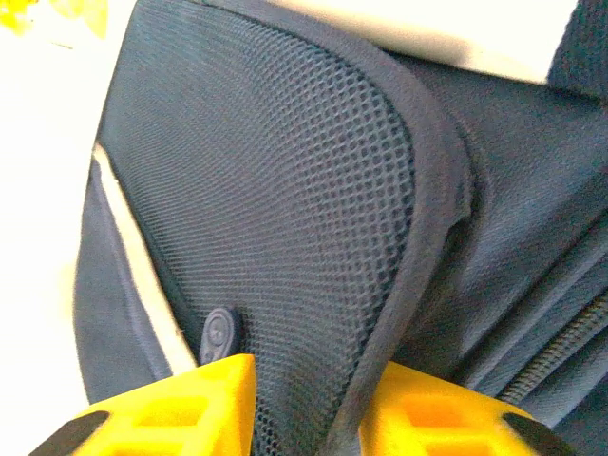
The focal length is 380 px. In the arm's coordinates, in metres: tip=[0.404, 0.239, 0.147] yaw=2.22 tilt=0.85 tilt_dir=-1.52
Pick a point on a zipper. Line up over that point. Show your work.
Zipper: at (590, 320)
Where the gripper would land: (306, 375)
Offset right in the image ≈ 0.053 m
Offset up in the image ≈ 0.014 m
Image right, in the arm's axes = (cos(yaw), sin(yaw)) = (cos(2.22), sin(2.22)) = (-0.605, 0.797)
Image up, in the arm's axes = (-sin(yaw), cos(yaw)) = (-0.797, -0.605)
Move = offset right × image right + offset up × image up = 0.053 × (-0.605, 0.797) + 0.014 × (-0.797, -0.605) = (-0.043, 0.034) m
New position = tip + move = (0.404, 0.239) + (-0.043, 0.034) = (0.361, 0.273) m
Distance to move = √((-0.043)² + 0.034²) = 0.055 m
Lined up before moving (within 0.02 m)? 0.055 ≥ 0.02, so no
